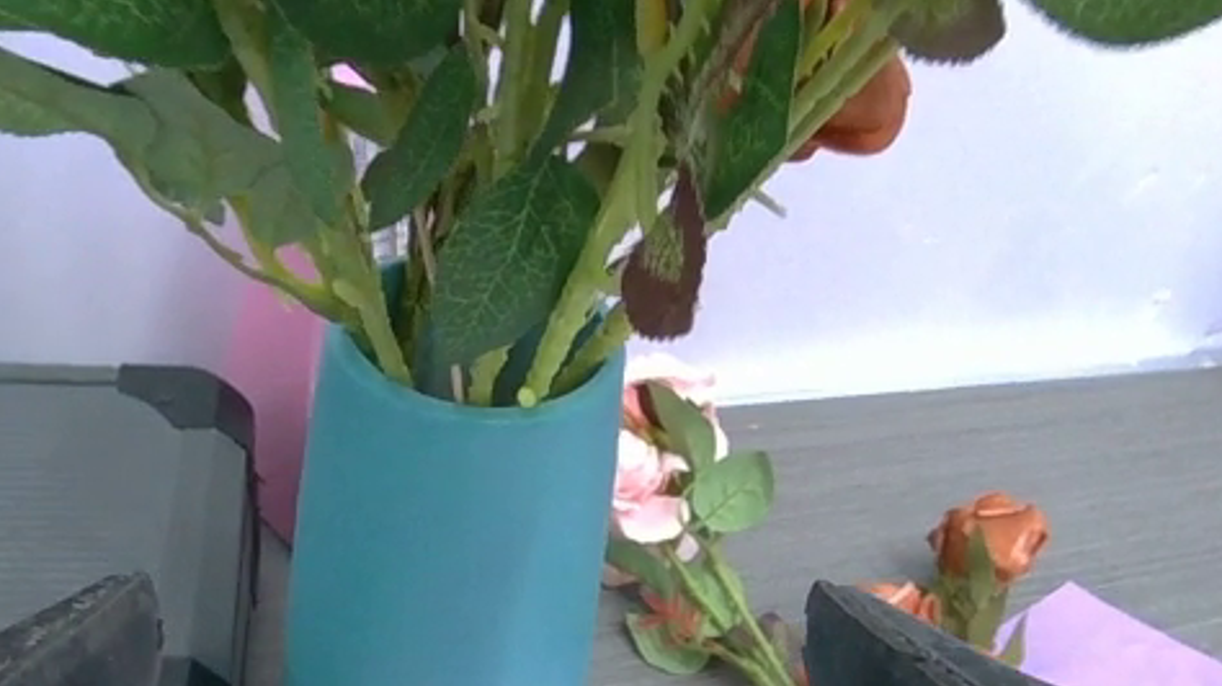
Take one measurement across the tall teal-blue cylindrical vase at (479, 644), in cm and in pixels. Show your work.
True size: about 8.6 cm
Edge pixels: (287, 622), (589, 657)
Apparent size = sqrt((589 - 287)^2 + (657 - 622)^2) = 304 px
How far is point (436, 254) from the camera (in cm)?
21.1
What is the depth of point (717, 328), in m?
0.636
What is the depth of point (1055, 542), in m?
0.574
